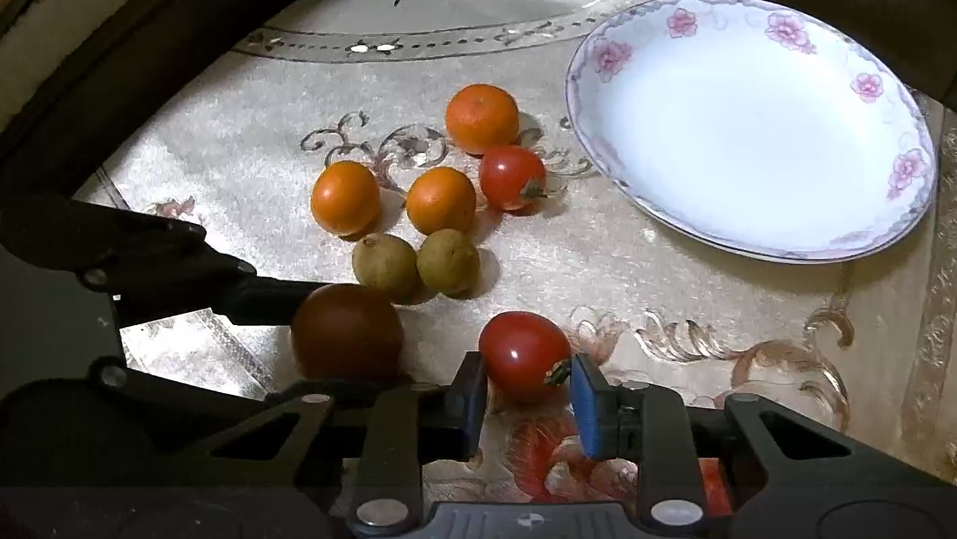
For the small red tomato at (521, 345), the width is 25 millimetres.
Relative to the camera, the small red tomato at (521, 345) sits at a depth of 152 millimetres.
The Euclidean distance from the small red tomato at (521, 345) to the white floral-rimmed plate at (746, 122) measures 166 millimetres.
